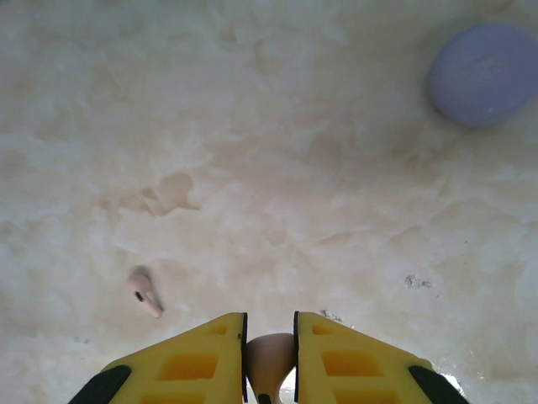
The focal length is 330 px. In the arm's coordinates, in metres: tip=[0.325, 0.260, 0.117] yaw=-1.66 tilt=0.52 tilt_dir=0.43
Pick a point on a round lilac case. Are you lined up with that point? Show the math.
Round lilac case: pixel (487, 74)
Spot straight below the gripper: (271, 330)
Offset right in the picture ≈ 0.084 m
Offset up in the picture ≈ 0.098 m
Picture right, in the arm's axes = (cos(yaw), sin(yaw)) = (cos(-1.66), sin(-1.66)) = (-0.089, -0.996)
Picture up, in the arm's axes = (-sin(yaw), cos(yaw)) = (0.996, -0.089)
Move = offset right · picture right + offset up · picture up = 0.084 · (-0.089, -0.996) + 0.098 · (0.996, -0.089) = (0.090, -0.092) m
Goal = tip + move = (0.325, 0.260) + (0.090, -0.092) = (0.415, 0.168) m
Length of the move = √(0.090² + (-0.092)²) = 0.129 m
Lined up (within 0.02 m)? 0.129 ≥ 0.02, so no
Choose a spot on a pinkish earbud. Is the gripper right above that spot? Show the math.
Pinkish earbud: pixel (269, 358)
Spot straight below the gripper: (271, 330)
Offset right in the picture ≈ 0.001 m
Offset up in the picture ≈ -0.006 m
Picture right, in the arm's axes = (cos(yaw), sin(yaw)) = (cos(-1.66), sin(-1.66)) = (-0.089, -0.996)
Picture up, in the arm's axes = (-sin(yaw), cos(yaw)) = (0.996, -0.089)
Move = offset right · picture right + offset up · picture up = 0.001 · (-0.089, -0.996) + (-0.006) · (0.996, -0.089) = (-0.006, 0.000) m
Goal = tip + move = (0.325, 0.260) + (-0.006, 0.000) = (0.319, 0.260) m
Length of the move = √((-0.006)² + 0.000²) = 0.006 m
Lined up (within 0.02 m)? 0.006 < 0.02, so yes
